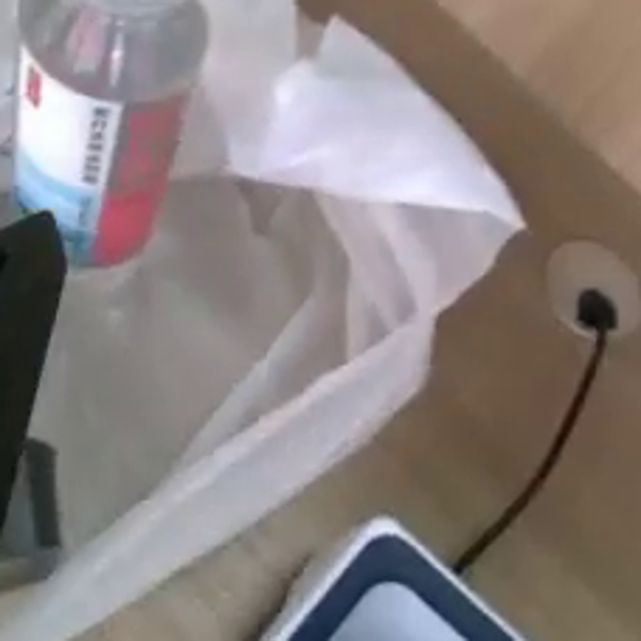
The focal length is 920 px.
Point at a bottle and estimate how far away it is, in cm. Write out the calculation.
Location: (108, 9)
Opposite edges: (21, 61), (198, 68)
Span in pixels = √((198 − 21)² + (68 − 61)²) = 177 px
Actual span ≈ 5.4 cm
Distance = focal length × actual span / span in pixels = 920 × 5.4 / 177 = 28.1 cm
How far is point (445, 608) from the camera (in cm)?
33.5
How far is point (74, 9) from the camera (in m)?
0.257
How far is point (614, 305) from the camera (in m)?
0.504
